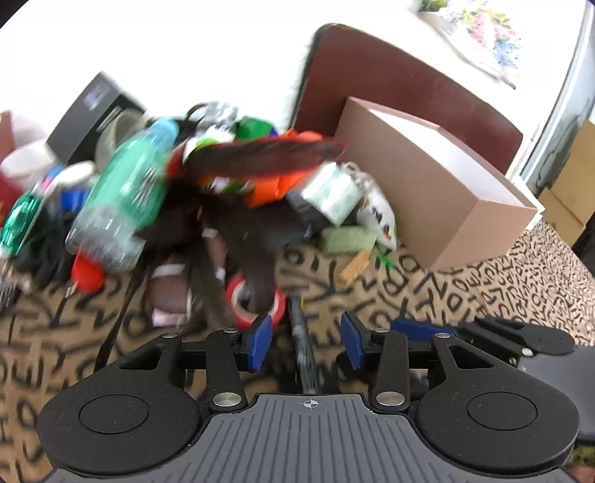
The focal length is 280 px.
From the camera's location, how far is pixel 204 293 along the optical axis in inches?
6.95

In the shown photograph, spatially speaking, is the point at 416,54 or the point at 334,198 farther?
the point at 416,54

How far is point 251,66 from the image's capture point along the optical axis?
338 mm

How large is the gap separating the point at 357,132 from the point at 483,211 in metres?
0.238

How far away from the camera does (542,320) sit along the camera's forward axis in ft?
1.054

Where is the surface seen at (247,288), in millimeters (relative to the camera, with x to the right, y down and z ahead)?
(-45, 27, 204)

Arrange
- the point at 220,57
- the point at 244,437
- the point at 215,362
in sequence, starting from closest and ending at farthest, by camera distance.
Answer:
1. the point at 244,437
2. the point at 215,362
3. the point at 220,57

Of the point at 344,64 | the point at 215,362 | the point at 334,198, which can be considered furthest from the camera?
the point at 344,64

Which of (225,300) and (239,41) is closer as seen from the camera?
(225,300)

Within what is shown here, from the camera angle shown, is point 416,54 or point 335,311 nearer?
point 335,311

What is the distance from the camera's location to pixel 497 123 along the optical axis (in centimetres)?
60.9

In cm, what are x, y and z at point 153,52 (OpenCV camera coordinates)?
(-20.6, -26.8, 25.8)

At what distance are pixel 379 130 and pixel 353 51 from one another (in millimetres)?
155

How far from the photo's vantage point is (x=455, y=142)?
503 millimetres

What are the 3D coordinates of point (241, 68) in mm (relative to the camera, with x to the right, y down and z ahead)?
(-96, -269, 335)

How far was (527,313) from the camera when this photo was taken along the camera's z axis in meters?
0.323

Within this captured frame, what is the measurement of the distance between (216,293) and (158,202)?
86 millimetres

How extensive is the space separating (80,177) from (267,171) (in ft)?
0.638

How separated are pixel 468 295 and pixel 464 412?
1.041 feet

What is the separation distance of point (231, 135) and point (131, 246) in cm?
17.4

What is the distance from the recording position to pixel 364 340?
100 millimetres

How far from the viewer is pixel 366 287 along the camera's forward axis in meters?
0.277

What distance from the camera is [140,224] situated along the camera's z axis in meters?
0.169
